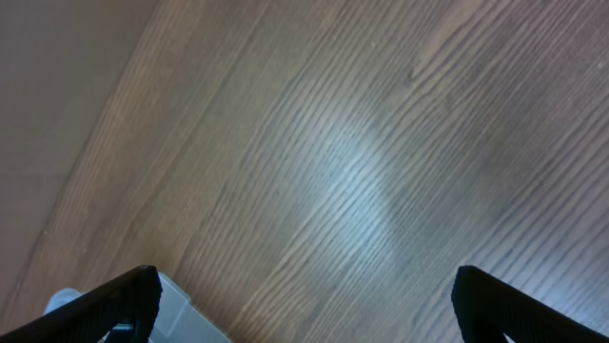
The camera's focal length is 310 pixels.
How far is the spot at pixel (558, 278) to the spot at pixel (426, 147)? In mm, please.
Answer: 180
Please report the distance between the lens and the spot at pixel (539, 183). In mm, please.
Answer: 306
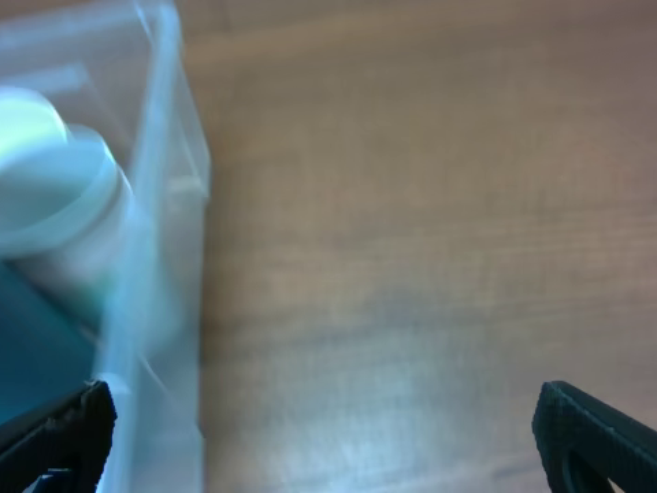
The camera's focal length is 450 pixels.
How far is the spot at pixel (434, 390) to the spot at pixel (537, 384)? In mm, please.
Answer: 61
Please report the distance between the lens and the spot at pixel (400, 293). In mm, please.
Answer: 320
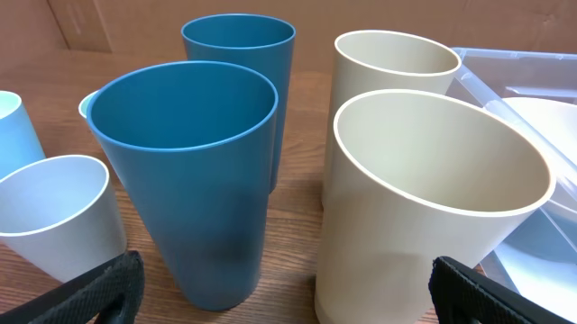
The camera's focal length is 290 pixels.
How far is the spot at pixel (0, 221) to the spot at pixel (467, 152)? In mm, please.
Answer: 303
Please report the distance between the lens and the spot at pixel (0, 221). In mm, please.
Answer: 201
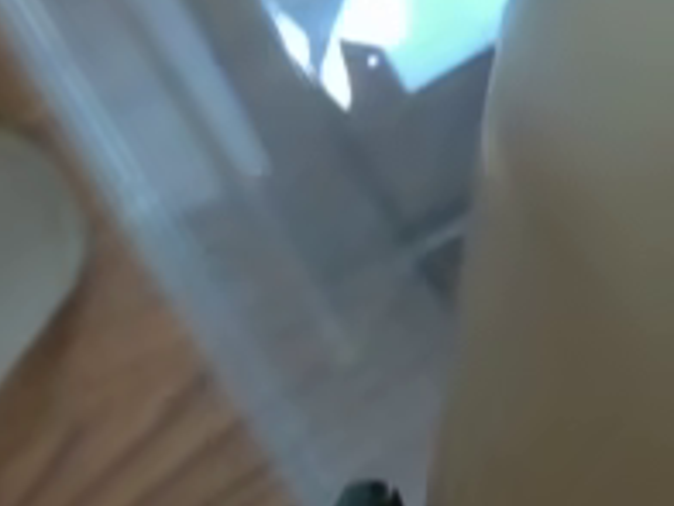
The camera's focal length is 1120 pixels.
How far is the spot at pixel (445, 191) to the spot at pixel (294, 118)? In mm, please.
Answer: 50
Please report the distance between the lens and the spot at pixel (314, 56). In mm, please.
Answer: 328
